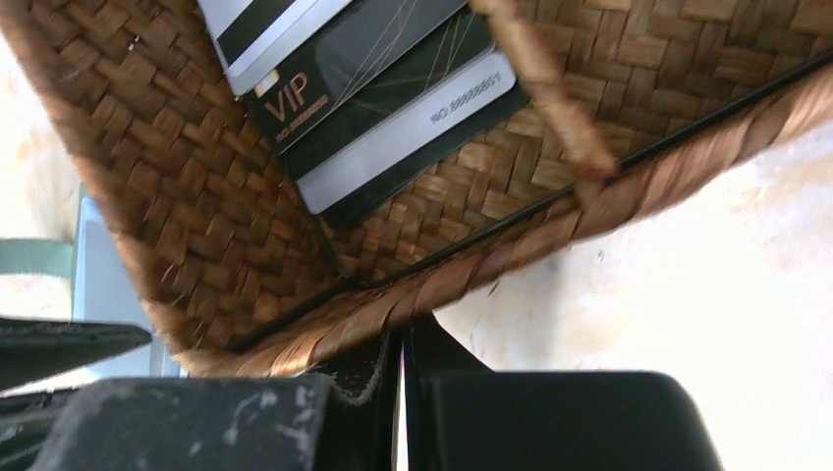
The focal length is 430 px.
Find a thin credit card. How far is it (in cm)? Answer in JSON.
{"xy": [458, 41], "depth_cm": 13.4}
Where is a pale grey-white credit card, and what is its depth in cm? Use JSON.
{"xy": [455, 98], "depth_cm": 13.8}
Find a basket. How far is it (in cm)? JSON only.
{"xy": [672, 83], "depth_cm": 11.5}
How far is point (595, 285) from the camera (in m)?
0.137
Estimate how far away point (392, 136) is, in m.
0.148
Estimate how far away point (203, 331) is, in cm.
11.3
